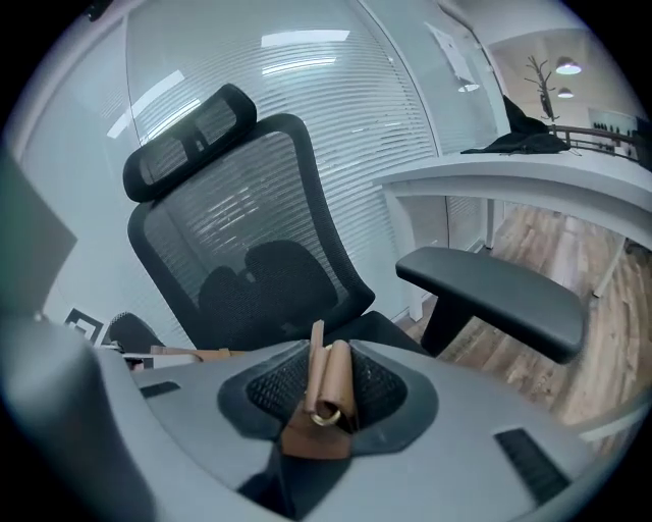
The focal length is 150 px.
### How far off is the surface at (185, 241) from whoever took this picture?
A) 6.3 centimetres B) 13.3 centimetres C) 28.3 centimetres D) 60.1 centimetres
C) 28.3 centimetres

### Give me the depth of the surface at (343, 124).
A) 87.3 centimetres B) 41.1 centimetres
B) 41.1 centimetres

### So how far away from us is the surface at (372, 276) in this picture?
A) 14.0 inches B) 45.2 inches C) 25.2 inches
C) 25.2 inches

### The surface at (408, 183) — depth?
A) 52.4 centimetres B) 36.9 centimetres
B) 36.9 centimetres

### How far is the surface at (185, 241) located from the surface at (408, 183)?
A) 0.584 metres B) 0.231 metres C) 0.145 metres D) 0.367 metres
A) 0.584 metres

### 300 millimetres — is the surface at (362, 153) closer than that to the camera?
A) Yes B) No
B) No

